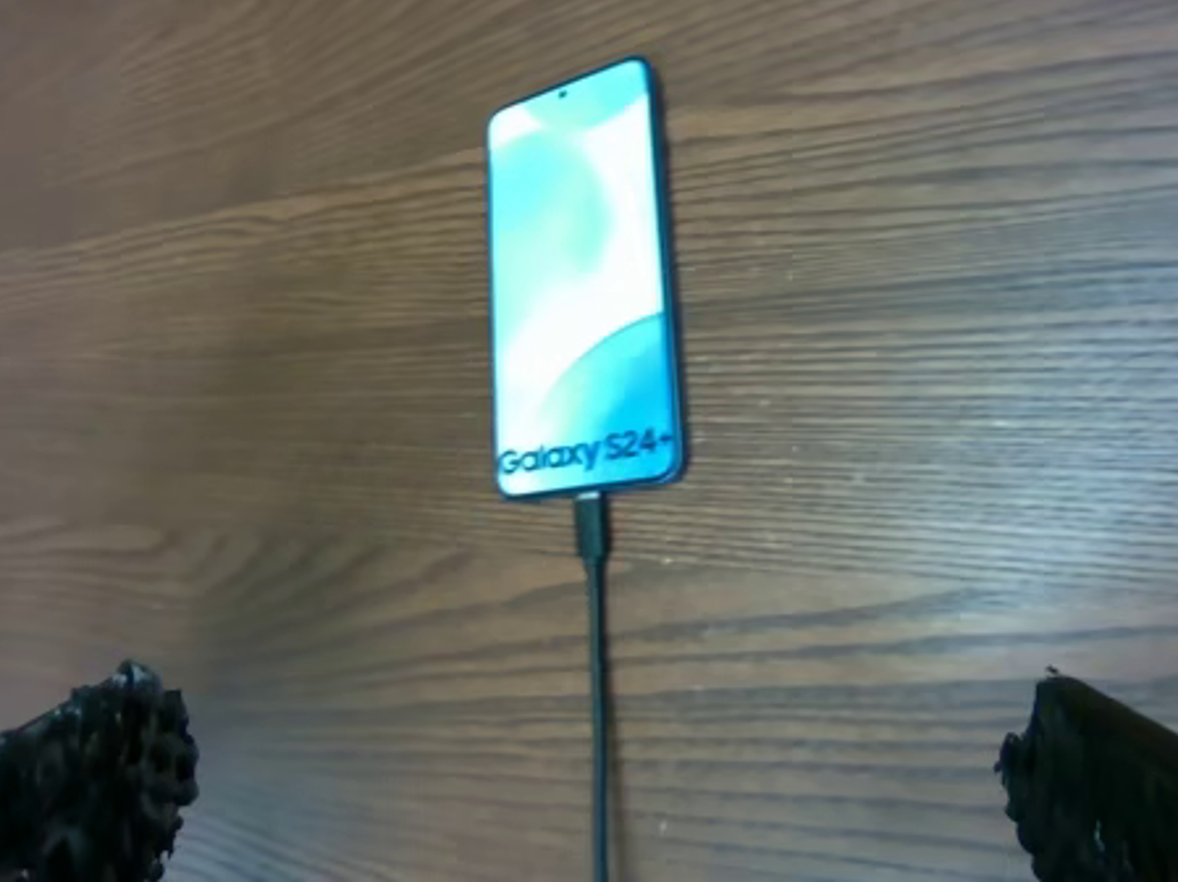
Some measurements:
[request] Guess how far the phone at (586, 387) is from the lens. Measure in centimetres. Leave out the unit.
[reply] 30
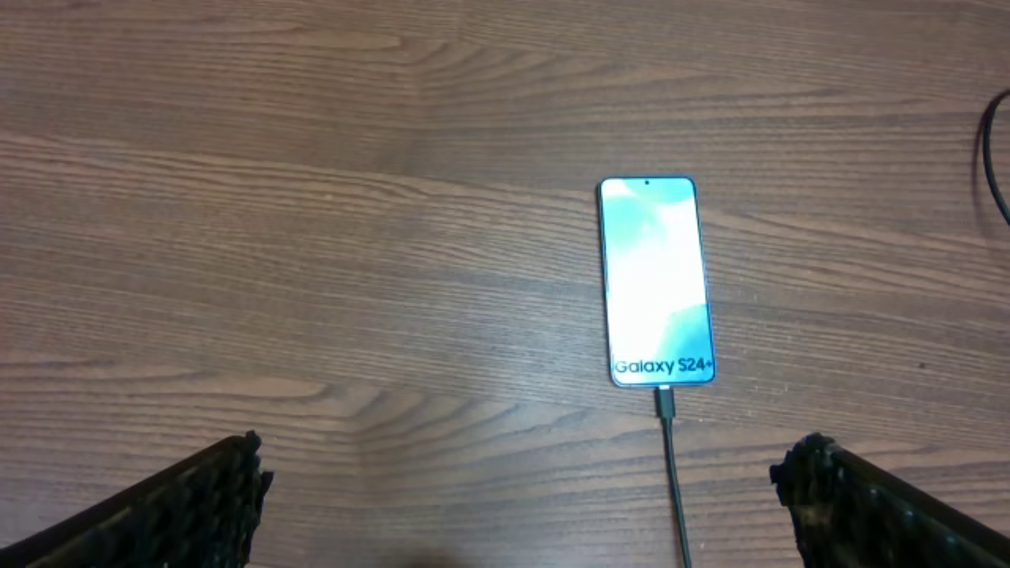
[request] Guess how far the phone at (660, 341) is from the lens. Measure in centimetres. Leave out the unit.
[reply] 37
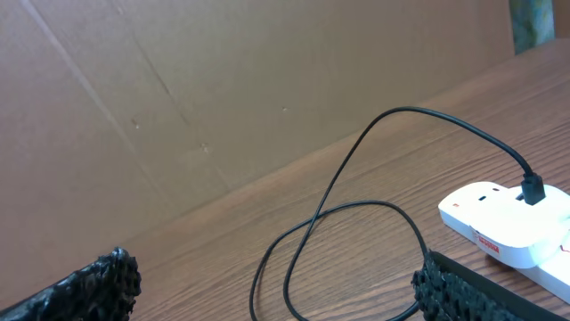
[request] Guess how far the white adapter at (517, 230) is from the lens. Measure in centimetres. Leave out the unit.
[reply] 22
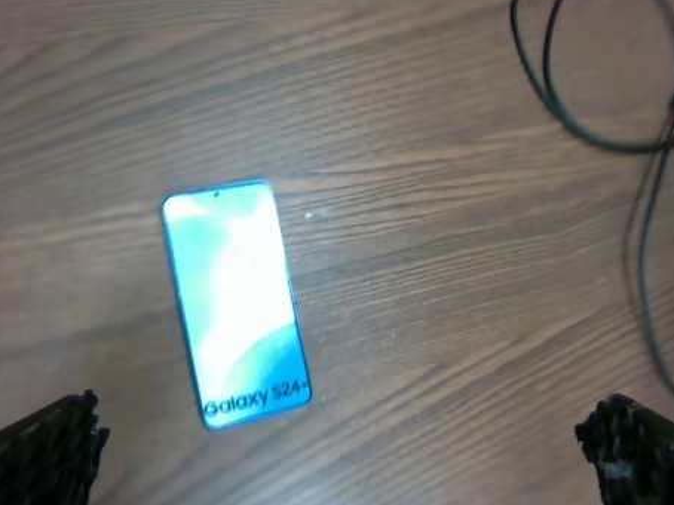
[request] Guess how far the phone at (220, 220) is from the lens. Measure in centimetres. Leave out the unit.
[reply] 33
